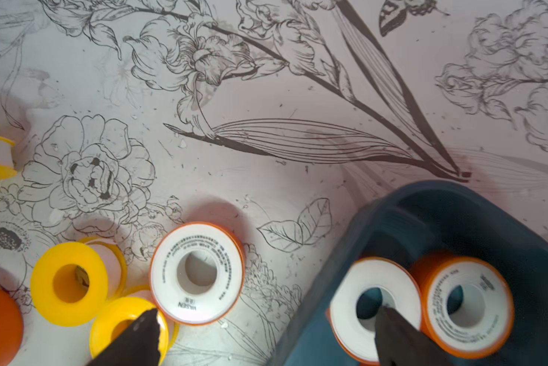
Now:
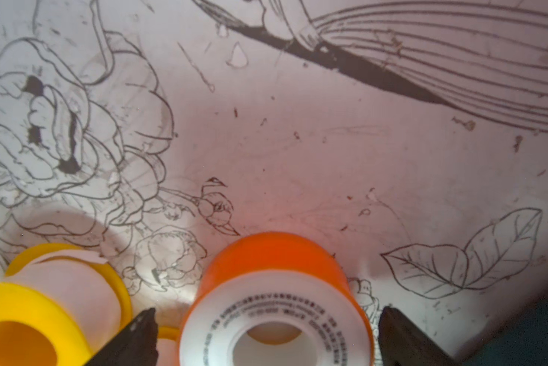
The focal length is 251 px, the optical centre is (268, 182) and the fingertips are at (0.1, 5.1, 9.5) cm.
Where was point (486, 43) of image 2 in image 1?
[282, 131]
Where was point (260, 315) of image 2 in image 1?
[189, 247]
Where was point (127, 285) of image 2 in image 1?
[126, 258]
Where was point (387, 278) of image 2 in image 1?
[263, 242]
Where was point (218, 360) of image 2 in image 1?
[170, 276]
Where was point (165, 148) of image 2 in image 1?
[150, 183]
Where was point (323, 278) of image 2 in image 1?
[217, 228]
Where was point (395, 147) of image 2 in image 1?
[254, 175]
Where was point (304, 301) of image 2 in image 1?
[208, 238]
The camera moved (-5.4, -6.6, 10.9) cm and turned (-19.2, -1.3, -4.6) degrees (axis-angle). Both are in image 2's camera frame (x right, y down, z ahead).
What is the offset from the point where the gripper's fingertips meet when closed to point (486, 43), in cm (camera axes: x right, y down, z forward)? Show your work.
Same point in image 1: (282, 131)
Lens distortion: small
Without the rotation = (282, 131) rotated by (19.2, 1.3, 4.6) degrees = (298, 35)
Disparity in x = 298 - 486 = -188 px
Pixels from centre = 298 - 268 = 30 px
Depth = (focal length * move right - pixels from centre * move ahead) / disparity = (251 * (-5.4) - 30 * 10.9) / (-188) = (-1355.4 - 327) / (-188) = -1682.4 / (-188) = 8.9 cm
Right of the camera ≈ 7.8 cm
Down from the camera ≈ -4.6 cm
From the fingertips = (right, down, depth) - fingertips = (7.8, -4.6, 8.9) - (0.1, 5.1, 9.5) = (7.7, -9.7, -0.6) cm
Would the fingertips close on that exact spot? no
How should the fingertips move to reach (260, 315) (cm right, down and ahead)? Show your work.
Same point in image 1: (189, 247)
Lens distortion: small
Without the rotation = (189, 247) rotated by (19.2, 1.3, 4.6) degrees = (196, 155)
Disparity in y = 155 - 315 = -160 px
Pixels from centre = 155 - 182 = -27 px
Depth = (focal length * move down - pixels from centre * move ahead) / disparity = (251 * (-6.6) - (-27) * 10.9) / (-160) = (-1656.6 - (-294.3)) / (-160) = -1362.3 / (-160) = 8.5 cm
Right of the camera ≈ -0.3 cm
Down from the camera ≈ 4.2 cm
From the fingertips = (right, down, depth) - fingertips = (-0.3, 4.2, 8.5) - (0.1, 5.1, 9.5) = (-0.4, -0.9, -1.0) cm
Would the fingertips close on that exact spot? maybe
